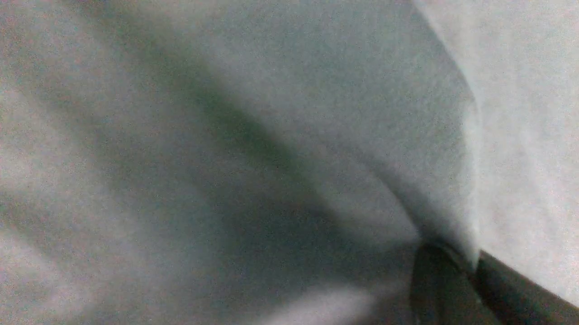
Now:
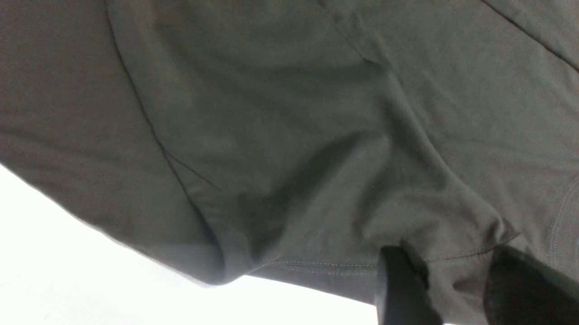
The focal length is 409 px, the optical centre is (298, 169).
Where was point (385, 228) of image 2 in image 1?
out of view
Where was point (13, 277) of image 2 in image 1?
out of view
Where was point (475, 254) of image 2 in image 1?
out of view
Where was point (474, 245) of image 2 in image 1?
out of view
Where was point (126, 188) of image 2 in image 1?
out of view
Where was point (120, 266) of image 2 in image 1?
out of view
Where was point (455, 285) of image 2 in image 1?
out of view
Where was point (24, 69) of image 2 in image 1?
out of view
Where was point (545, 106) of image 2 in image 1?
out of view
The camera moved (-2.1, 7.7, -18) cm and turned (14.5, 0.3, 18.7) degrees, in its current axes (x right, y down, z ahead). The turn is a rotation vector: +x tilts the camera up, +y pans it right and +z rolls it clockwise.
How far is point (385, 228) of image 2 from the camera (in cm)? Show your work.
Same point in image 1: out of view, so can't triangulate
Depth by eye ≈ 31.4 cm
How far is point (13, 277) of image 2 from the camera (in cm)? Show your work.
Same point in image 1: out of view, so can't triangulate
Depth by eye ≈ 28.6 cm
